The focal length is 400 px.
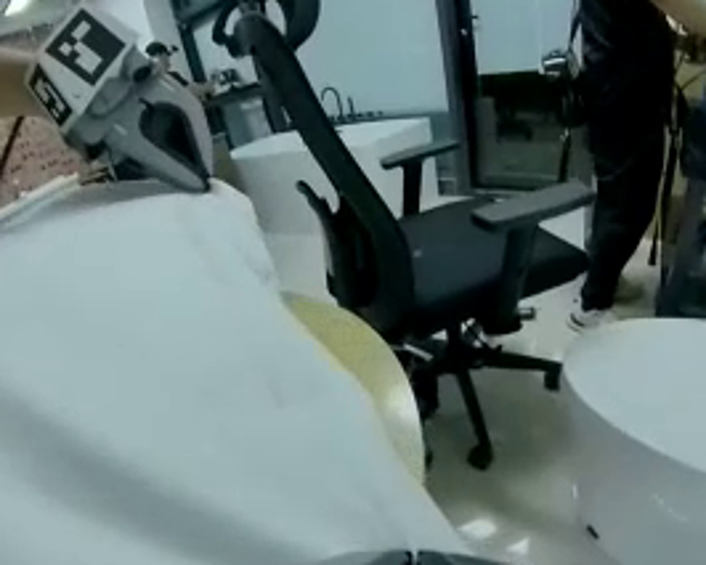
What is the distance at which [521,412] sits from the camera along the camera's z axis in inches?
42.47

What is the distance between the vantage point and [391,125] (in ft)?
8.489

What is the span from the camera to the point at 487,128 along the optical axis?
2.580 m

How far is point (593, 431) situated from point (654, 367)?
162 millimetres

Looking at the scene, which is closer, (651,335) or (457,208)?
(651,335)

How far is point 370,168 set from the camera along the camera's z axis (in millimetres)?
2258

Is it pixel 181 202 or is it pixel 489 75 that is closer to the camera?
pixel 181 202

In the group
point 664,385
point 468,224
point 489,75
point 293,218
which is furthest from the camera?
point 293,218

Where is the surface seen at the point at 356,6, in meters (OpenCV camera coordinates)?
(-0.023, -1.896, 2.562)

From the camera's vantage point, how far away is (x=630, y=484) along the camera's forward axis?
1.617 feet

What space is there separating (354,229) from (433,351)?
536 millimetres

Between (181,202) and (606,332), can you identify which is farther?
(606,332)

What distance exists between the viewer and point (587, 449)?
58.3 cm

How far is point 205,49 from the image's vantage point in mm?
3542

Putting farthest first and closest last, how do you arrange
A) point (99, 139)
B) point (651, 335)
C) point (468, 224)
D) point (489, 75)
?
point (489, 75) > point (468, 224) > point (651, 335) > point (99, 139)

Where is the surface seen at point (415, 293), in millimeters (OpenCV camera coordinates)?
(120, 19, 766)

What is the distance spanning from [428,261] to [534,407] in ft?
1.915

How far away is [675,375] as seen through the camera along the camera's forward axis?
521 mm

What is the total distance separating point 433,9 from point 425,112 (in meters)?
0.668

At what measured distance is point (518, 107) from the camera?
2.388 meters

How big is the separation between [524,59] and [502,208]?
2.068 metres

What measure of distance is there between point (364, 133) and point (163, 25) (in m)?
2.522

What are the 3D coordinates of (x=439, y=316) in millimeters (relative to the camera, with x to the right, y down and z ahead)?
(174, 68, 794)
